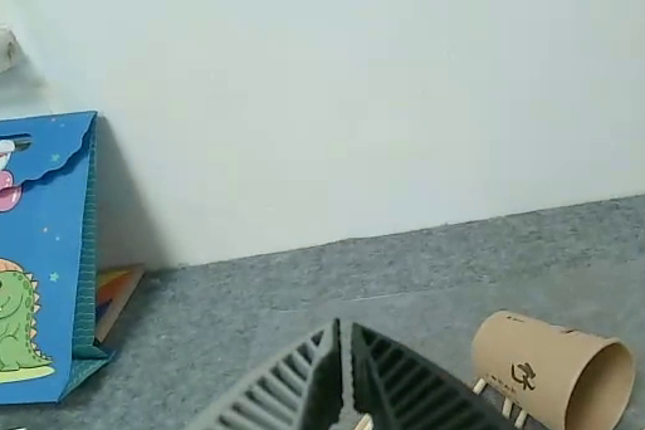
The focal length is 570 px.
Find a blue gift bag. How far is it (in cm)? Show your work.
Location: (37, 254)
Opposite edges: (49, 116), (49, 400)
Span in the image = 400 − 116 = 284 px
Physical span ≈ 25.7 cm
Distance from the camera = focal length × physical span / span in the image = 570 × 25.7 / 284 = 51.6 cm
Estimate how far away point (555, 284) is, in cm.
49.0
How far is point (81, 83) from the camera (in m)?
0.515
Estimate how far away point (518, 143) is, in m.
0.551
